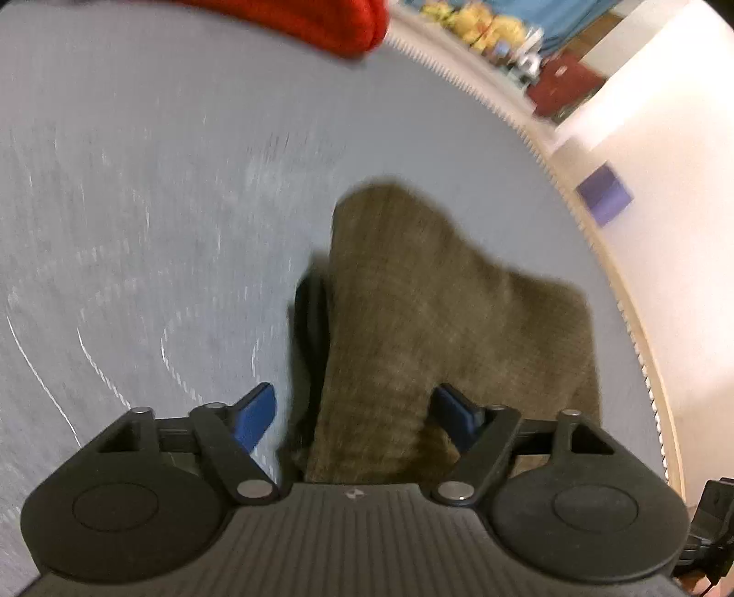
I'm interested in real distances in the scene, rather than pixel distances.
Tell me how far it is between the spot at (96, 151) and the spot at (539, 64). Straight line: 1.638 meters.
What is the direct line distance between the spot at (300, 515) and the spot at (548, 157)? I get 1.390 meters.
depth from camera for the spot at (96, 151) Around 0.154 meters.
Taking depth into account, what's the distance between the spot at (436, 172) and the spot at (294, 132)? Close to 0.202 meters.
If I'm looking through this camera, how far away is the spot at (548, 157)? I'd estimate 1.059 meters.
Find the depth of the spot at (539, 64). It's about 1.050 meters away.
